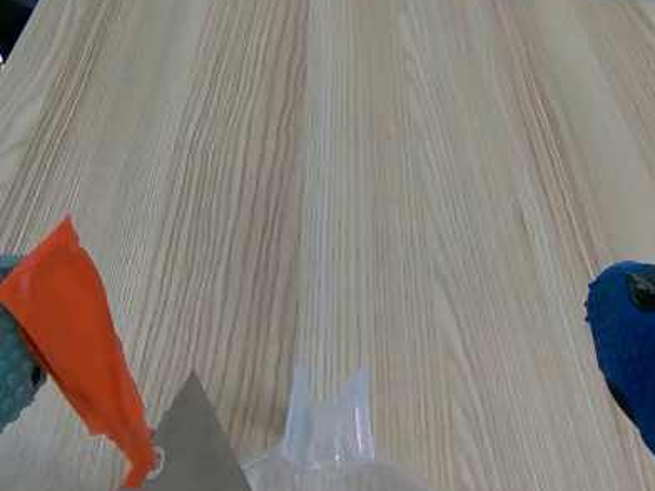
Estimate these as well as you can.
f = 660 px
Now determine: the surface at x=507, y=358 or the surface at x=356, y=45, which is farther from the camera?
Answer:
surface at x=356, y=45
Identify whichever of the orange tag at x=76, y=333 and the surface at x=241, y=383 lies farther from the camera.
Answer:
surface at x=241, y=383
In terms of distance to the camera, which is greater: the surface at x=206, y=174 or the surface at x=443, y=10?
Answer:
surface at x=443, y=10
